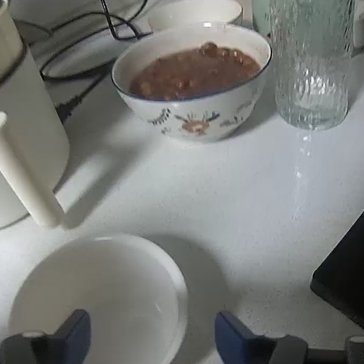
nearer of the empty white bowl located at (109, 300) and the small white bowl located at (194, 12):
the empty white bowl
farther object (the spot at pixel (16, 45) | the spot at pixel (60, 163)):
the spot at pixel (60, 163)
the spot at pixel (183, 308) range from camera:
22 centimeters
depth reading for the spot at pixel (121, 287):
28 centimeters
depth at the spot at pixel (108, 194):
36 centimeters
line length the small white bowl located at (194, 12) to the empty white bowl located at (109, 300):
38 centimeters
